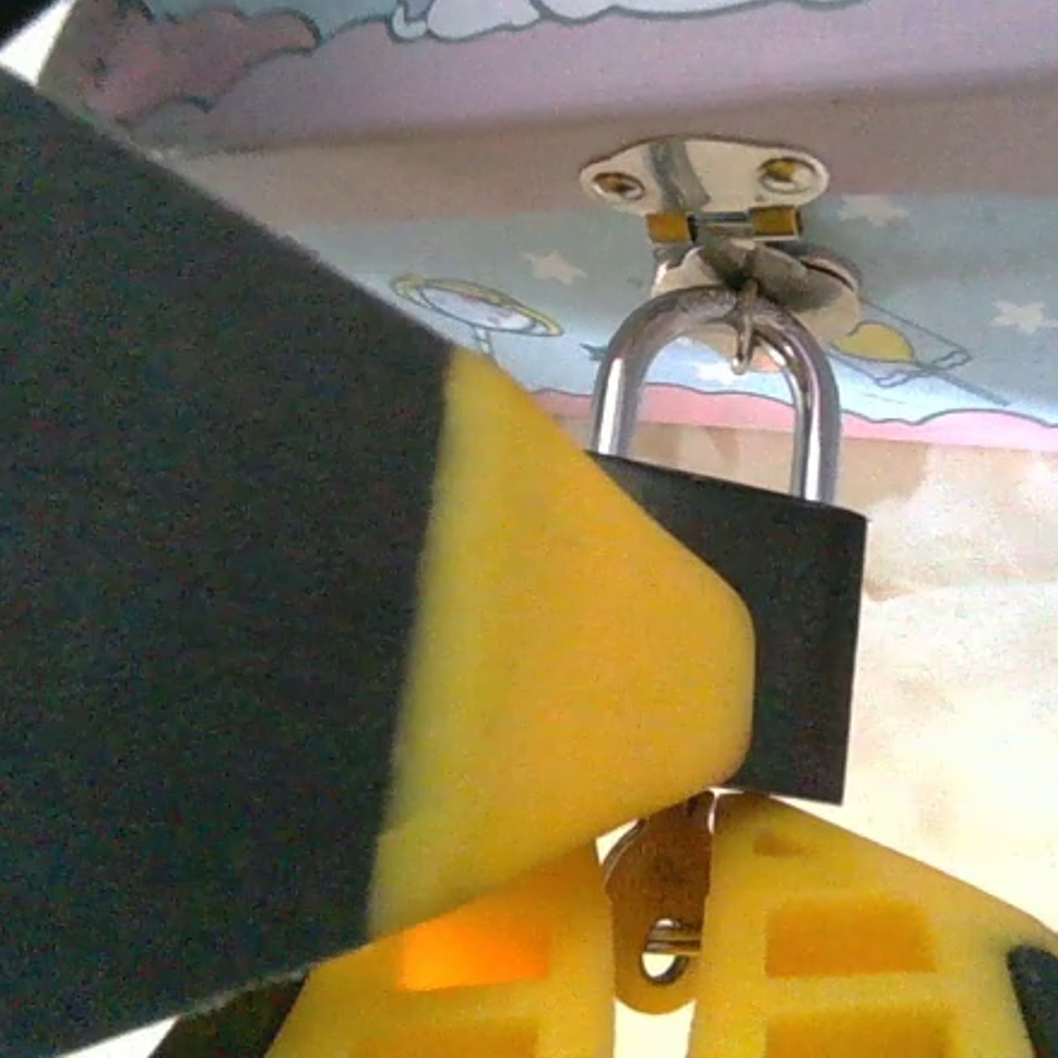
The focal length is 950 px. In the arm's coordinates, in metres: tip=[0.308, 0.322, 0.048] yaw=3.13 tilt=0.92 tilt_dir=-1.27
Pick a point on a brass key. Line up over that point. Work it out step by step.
Brass key: pixel (657, 878)
Spot straight below the gripper: (634, 848)
Error right in the picture ≈ 0.008 m
Error up in the picture ≈ -0.003 m
Picture right, in the arm's axes = (cos(yaw), sin(yaw)) = (cos(3.13), sin(3.13)) = (-1.000, 0.012)
Picture up, in the arm's axes = (-sin(yaw), cos(yaw)) = (-0.012, -1.000)
Move = error right * picture right + error up * picture up = 0.008 * (-1.000, 0.012) + (-0.003) * (-0.012, -1.000) = (-0.008, 0.003) m
Target = tip + move = (0.308, 0.322) + (-0.008, 0.003) = (0.300, 0.325) m
Length of the move = sqrt((-0.008)^2 + 0.003^2) = 0.009 m
Lined up to begin with (within 0.02 m)? 0.009 < 0.02, so yes
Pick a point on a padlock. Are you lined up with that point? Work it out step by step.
Padlock: pixel (801, 626)
Spot straight below the gripper: (634, 848)
Error right in the picture ≈ 0.020 m
Error up in the picture ≈ 0.019 m
Picture right, in the arm's axes = (cos(yaw), sin(yaw)) = (cos(3.13), sin(3.13)) = (-1.000, 0.012)
Picture up, in the arm's axes = (-sin(yaw), cos(yaw)) = (-0.012, -1.000)
Move = error right * picture right + error up * picture up = 0.020 * (-1.000, 0.012) + 0.019 * (-0.012, -1.000) = (-0.020, -0.019) m
Target = tip + move = (0.308, 0.322) + (-0.020, -0.019) = (0.288, 0.303) m
Length of the move = sqrt((-0.020)^2 + (-0.019)^2) = 0.028 m
Lined up (within 0.02 m)? 0.028 >= 0.02, so no
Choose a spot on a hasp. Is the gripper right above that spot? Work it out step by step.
Hasp: pixel (705, 179)
Spot straight below the gripper: (634, 848)
Error right in the picture ≈ 0.017 m
Error up in the picture ≈ 0.058 m
Picture right, in the arm's axes = (cos(yaw), sin(yaw)) = (cos(3.13), sin(3.13)) = (-1.000, 0.012)
Picture up, in the arm's axes = (-sin(yaw), cos(yaw)) = (-0.012, -1.000)
Move = error right * picture right + error up * picture up = 0.017 * (-1.000, 0.012) + 0.058 * (-0.012, -1.000) = (-0.018, -0.058) m
Target = tip + move = (0.308, 0.322) + (-0.018, -0.058) = (0.290, 0.264) m
Length of the move = sqrt((-0.018)^2 + (-0.058)^2) = 0.061 m
Lined up (within 0.02 m)? 0.061 >= 0.02, so no
